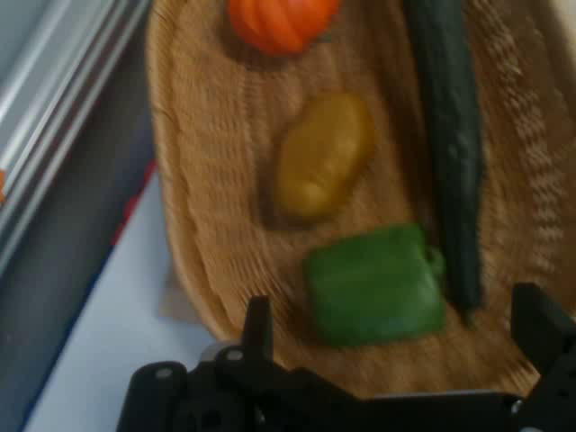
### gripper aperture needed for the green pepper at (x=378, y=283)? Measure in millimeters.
80 mm

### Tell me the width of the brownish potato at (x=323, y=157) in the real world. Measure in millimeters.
54 mm

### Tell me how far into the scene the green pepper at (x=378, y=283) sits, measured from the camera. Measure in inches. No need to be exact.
12 in

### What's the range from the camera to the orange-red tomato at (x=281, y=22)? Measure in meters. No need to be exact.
0.36 m

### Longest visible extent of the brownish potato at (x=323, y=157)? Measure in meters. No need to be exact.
0.09 m

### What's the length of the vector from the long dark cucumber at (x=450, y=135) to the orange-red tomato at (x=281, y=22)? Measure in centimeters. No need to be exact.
14 cm

